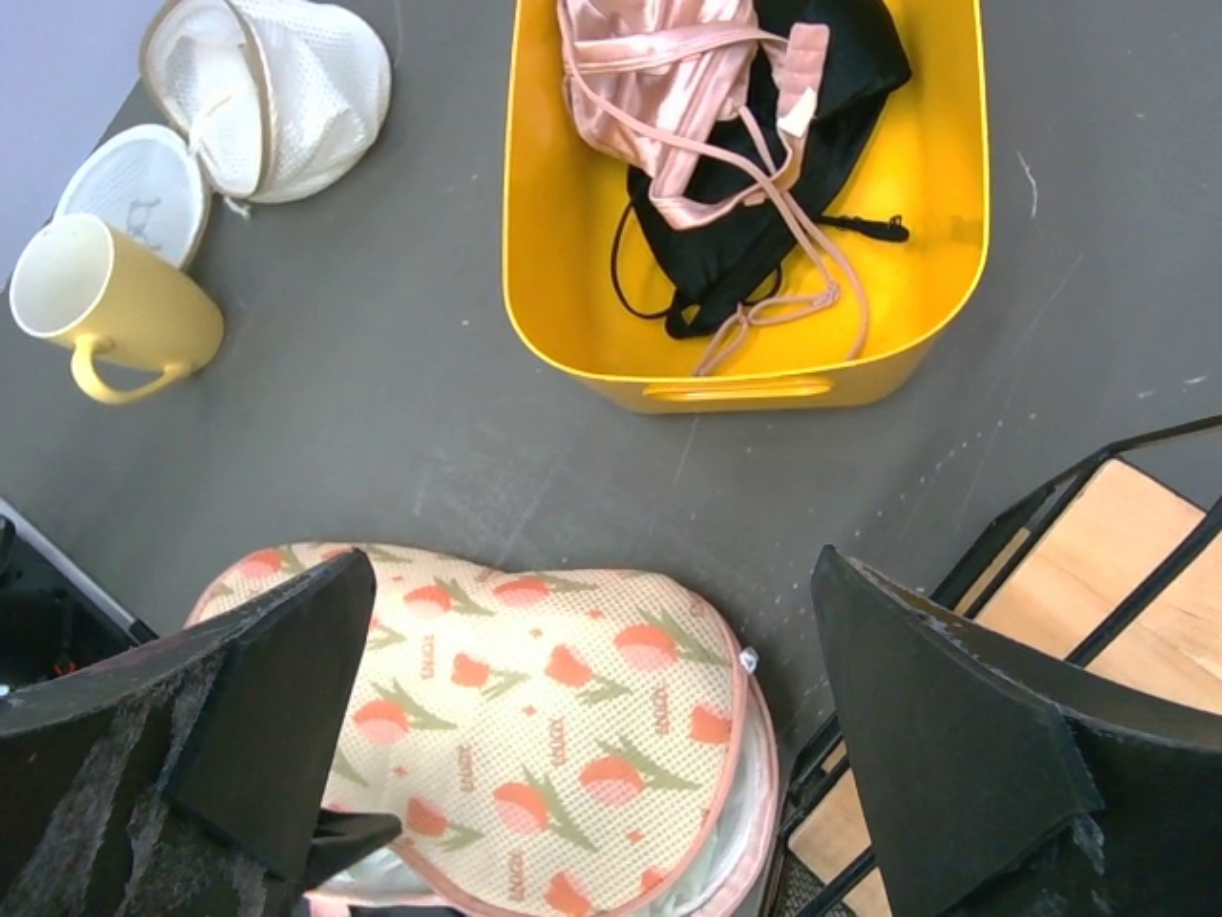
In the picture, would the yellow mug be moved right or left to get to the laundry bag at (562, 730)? Right
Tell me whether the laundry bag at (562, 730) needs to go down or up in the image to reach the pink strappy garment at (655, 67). Up
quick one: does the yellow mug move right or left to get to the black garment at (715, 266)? Right
